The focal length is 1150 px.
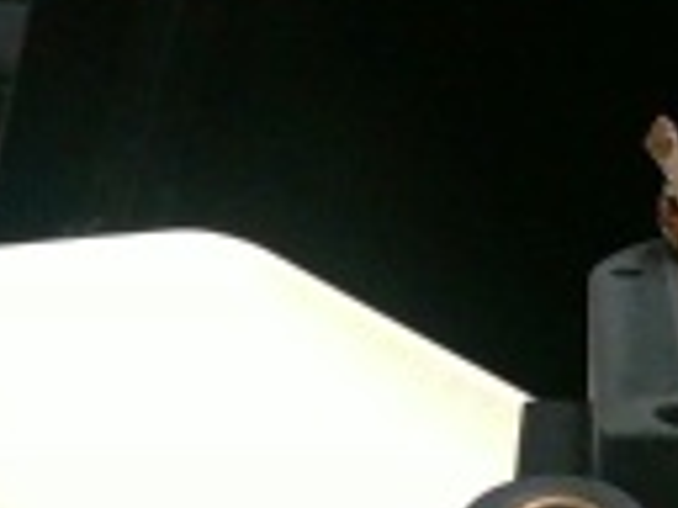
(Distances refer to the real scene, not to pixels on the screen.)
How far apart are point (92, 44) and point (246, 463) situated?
1.23 metres

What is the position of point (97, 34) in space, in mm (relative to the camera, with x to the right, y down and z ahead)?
(-287, -271, 1535)

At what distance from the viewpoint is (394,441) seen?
1.358 ft

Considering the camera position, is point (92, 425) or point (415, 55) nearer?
point (92, 425)

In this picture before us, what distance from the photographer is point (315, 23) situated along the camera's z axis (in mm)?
1288

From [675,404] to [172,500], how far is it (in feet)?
0.95

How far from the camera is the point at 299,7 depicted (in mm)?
1300

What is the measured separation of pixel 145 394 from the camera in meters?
0.40

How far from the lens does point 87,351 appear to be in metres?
0.43

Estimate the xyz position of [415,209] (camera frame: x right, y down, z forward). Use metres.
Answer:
(0.084, -0.047, 1.226)

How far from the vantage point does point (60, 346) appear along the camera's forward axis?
1.367 feet

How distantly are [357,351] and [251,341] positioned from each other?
4.4cm

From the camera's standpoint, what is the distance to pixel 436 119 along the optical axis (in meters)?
1.20

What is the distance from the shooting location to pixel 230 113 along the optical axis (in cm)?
137.7

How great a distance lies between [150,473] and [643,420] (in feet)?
0.99

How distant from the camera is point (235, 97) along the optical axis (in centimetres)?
137.1

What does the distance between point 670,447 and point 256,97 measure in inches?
51.02

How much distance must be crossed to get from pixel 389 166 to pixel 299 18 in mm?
197

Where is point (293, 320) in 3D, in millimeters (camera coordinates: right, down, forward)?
(-15, 25, 445)
